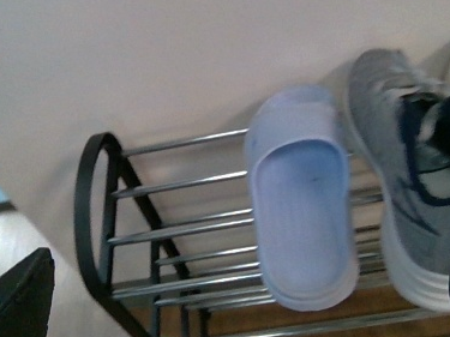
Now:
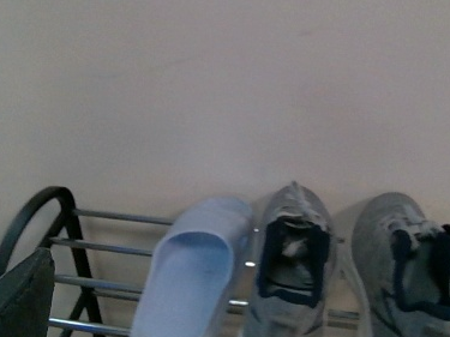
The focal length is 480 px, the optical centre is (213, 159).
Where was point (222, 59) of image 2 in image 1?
out of view
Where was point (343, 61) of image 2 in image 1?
out of view
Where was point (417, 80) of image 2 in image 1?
out of view
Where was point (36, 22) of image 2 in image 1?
out of view
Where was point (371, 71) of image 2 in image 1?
out of view
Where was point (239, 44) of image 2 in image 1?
out of view
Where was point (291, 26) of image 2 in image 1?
out of view
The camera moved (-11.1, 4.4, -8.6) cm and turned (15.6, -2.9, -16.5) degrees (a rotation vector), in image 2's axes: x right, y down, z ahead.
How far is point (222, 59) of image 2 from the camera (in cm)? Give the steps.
Same point in image 1: out of view, so can't triangulate
Depth ≈ 53.9 cm
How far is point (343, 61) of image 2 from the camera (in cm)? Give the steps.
Same point in image 1: out of view, so can't triangulate
Depth ≈ 52.0 cm
